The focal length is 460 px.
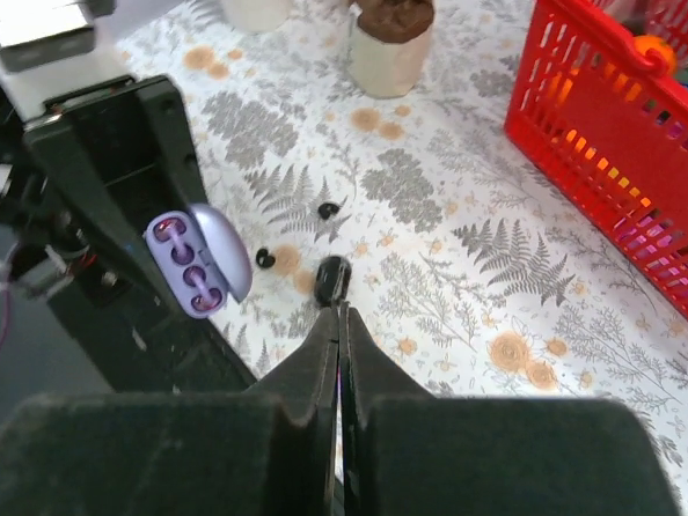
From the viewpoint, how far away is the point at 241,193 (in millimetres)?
606

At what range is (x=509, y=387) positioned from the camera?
0.510 metres

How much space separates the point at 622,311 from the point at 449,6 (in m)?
0.529

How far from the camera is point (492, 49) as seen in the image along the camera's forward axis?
690 millimetres

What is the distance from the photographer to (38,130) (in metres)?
0.220

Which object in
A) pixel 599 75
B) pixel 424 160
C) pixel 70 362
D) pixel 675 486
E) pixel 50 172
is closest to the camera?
pixel 50 172

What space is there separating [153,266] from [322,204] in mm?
359

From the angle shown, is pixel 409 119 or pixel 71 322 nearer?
pixel 71 322

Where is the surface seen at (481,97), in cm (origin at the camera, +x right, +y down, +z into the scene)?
(19.9, -23.2, 65.6)

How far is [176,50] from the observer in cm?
70.1

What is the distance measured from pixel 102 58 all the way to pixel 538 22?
41.0cm

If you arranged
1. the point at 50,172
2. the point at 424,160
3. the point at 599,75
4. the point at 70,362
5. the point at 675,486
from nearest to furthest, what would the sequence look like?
1. the point at 50,172
2. the point at 599,75
3. the point at 675,486
4. the point at 70,362
5. the point at 424,160

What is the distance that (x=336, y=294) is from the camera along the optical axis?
1.730ft

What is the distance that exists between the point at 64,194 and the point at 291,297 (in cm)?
33.9

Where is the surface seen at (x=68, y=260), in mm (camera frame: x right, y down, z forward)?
(-342, 4, 561)

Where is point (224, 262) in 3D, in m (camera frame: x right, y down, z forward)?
(-0.066, 0.002, 0.250)

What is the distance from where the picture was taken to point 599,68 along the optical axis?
42.2 centimetres

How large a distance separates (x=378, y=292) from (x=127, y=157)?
0.348 metres

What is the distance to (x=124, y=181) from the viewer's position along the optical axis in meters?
0.271

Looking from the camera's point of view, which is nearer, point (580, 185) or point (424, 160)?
point (580, 185)

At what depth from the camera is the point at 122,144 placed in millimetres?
256

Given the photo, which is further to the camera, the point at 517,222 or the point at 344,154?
the point at 344,154

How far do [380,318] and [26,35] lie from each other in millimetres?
426
